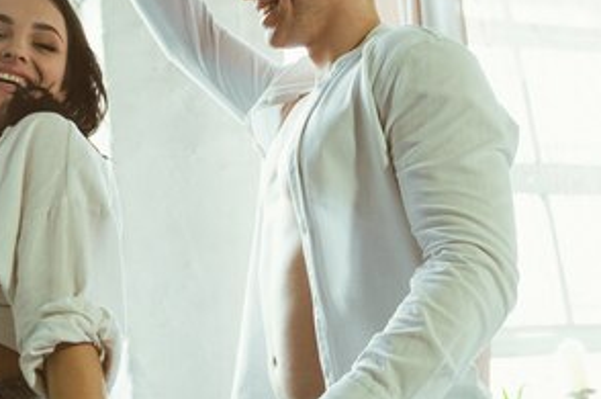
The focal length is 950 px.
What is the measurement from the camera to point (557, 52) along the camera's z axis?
298 centimetres

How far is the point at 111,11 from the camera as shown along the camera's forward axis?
8.87ft

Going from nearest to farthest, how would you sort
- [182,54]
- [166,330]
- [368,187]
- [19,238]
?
[19,238] → [368,187] → [182,54] → [166,330]

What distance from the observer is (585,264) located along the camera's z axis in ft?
12.6

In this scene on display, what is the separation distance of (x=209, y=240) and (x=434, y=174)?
1.56 meters

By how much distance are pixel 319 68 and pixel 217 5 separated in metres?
1.32

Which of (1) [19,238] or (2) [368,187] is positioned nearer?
(1) [19,238]

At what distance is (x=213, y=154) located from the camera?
268 cm

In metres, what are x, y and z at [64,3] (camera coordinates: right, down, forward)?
(-0.34, -0.28, 1.32)

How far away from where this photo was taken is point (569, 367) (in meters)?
3.39

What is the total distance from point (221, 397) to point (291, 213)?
118 centimetres

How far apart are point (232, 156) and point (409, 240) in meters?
1.59

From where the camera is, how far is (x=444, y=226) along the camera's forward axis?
104 centimetres

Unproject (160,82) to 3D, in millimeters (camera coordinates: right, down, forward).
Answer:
(-400, -333, 2686)

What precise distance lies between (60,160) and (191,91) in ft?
5.52

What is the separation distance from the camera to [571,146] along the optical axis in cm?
302

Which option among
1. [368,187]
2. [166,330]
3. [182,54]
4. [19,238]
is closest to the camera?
[19,238]

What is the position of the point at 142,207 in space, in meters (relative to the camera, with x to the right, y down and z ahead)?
(-0.43, 0.02, 2.54)

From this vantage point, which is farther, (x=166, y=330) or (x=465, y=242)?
(x=166, y=330)

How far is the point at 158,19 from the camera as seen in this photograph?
6.83 ft

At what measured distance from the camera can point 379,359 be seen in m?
0.92

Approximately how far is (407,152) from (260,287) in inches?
15.5

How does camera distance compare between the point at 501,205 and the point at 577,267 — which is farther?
the point at 577,267
